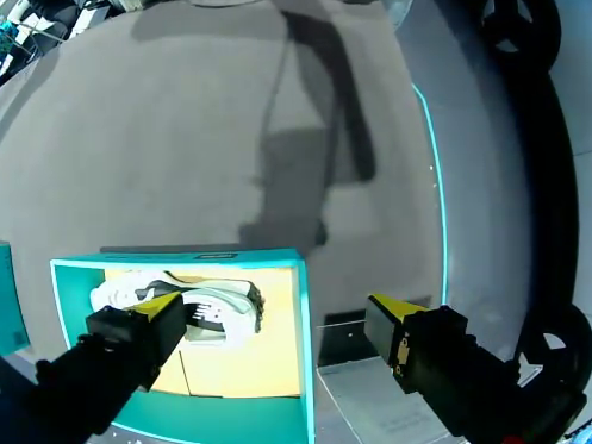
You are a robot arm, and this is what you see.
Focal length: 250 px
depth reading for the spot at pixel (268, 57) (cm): 40
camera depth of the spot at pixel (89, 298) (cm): 32
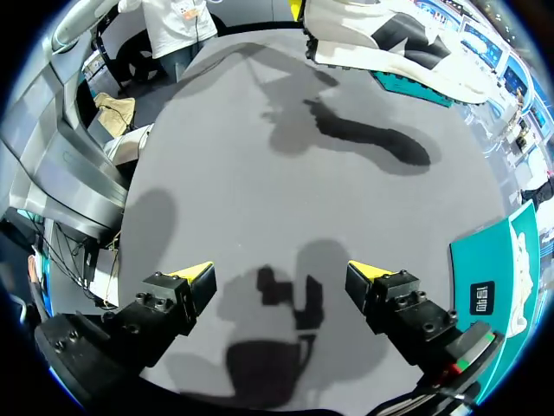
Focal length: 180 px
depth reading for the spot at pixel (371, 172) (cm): 28
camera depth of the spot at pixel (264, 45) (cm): 51
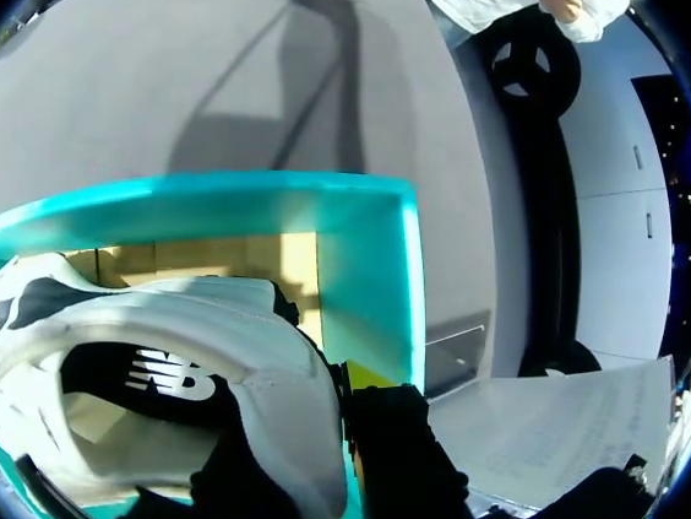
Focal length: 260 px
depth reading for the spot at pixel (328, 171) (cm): 25
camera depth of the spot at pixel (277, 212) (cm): 14
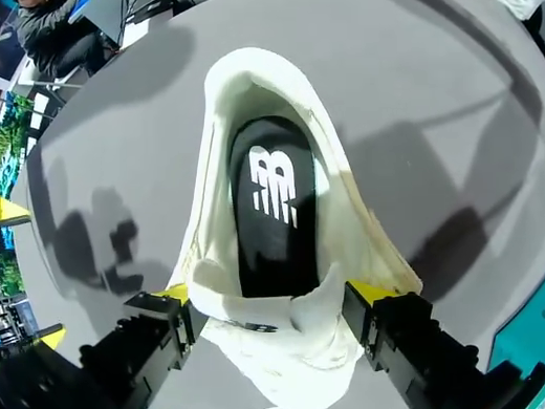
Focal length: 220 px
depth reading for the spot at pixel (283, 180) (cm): 15
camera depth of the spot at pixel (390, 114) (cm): 18
